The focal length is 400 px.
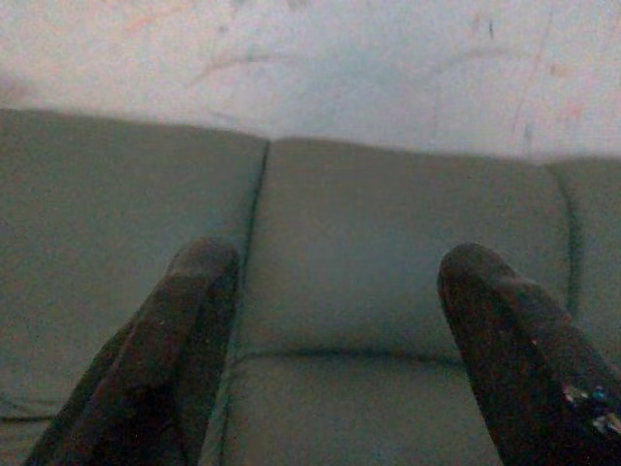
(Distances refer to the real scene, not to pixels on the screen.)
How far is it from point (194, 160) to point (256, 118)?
170mm

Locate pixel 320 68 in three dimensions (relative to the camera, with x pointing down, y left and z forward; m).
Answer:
(-0.280, -0.010, 0.663)

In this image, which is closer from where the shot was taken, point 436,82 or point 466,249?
point 466,249

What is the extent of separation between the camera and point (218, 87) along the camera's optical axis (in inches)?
26.53

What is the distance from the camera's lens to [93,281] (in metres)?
0.510

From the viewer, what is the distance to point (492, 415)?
0.246ft

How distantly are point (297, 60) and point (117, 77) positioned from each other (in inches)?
12.21

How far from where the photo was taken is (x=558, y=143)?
693 mm

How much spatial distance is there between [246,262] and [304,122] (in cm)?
27.7

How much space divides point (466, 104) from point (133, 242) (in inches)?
22.86

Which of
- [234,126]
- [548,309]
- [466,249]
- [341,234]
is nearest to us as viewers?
[548,309]

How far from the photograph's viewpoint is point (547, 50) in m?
0.650

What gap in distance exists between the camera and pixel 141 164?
0.550 m

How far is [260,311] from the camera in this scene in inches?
22.39

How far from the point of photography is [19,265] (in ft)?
1.647

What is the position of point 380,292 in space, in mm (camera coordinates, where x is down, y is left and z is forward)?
(85, -94, 560)

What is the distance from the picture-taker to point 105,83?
0.670m

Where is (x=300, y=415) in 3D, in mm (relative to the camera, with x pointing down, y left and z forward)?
(255, 20, 548)

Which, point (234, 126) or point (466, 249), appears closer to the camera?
point (466, 249)

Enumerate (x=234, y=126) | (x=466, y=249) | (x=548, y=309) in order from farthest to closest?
(x=234, y=126)
(x=466, y=249)
(x=548, y=309)

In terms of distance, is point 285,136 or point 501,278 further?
point 285,136

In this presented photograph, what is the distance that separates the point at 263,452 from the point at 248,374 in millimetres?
106

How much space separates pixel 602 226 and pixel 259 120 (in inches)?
22.71
